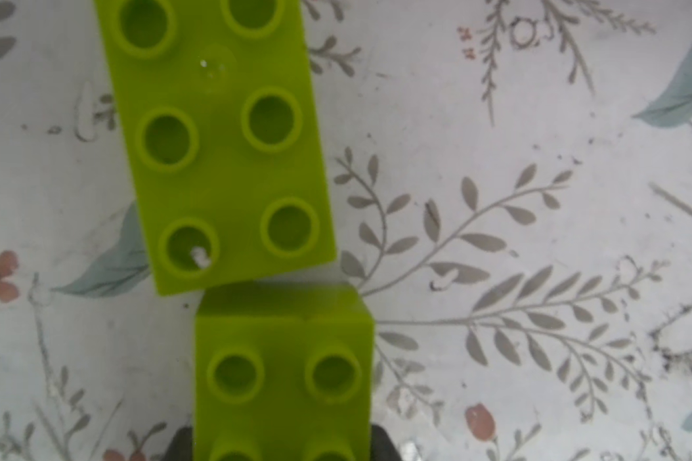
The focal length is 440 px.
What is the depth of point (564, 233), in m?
0.10
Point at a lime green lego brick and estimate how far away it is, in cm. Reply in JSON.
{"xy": [304, 456], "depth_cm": 7.2}
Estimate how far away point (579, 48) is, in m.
0.09
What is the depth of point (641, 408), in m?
0.10
